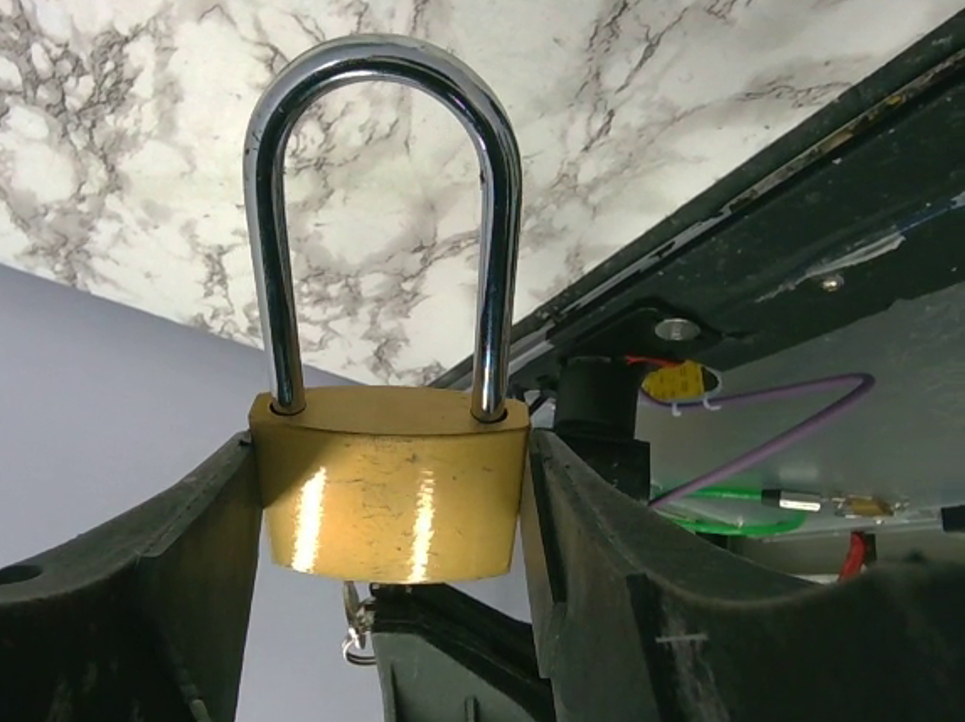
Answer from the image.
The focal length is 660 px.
Does the brass padlock fit in 0.1 meters of space side to side? True or false?
true
Which of the two, the steel shackle or the brass padlock, is further from the camera?
the brass padlock
